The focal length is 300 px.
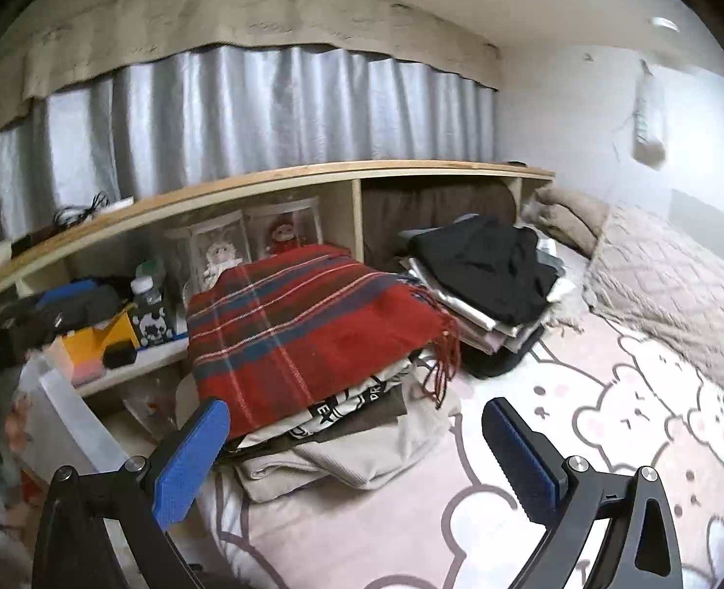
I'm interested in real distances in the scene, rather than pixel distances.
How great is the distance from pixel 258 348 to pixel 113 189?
685mm

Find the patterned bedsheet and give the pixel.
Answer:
(622, 417)

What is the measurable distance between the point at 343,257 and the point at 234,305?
0.509 feet

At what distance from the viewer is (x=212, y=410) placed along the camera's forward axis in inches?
3.64

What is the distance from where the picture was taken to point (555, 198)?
33.71 inches

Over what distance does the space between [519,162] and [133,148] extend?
1.37 metres

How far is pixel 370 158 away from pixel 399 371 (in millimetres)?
833

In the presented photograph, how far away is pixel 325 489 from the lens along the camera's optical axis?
0.30 m

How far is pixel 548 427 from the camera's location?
1.217 feet

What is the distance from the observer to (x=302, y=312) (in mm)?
316

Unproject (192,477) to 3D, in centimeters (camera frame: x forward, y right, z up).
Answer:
(7.0, -5.3, -5.6)

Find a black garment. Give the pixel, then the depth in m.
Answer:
(491, 265), 0.529 m

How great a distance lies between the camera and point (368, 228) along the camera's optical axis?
2.212ft

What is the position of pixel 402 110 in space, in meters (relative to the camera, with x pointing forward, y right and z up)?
(0.924, 0.147, 0.658)

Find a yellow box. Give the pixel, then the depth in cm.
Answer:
(106, 337), 43.7 cm

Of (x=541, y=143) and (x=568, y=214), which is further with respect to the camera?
(x=541, y=143)

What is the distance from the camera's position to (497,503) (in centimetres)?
27.3

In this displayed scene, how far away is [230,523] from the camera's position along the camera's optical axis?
245 mm

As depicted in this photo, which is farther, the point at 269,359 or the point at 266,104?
the point at 266,104

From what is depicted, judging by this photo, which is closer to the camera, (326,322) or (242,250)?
(326,322)
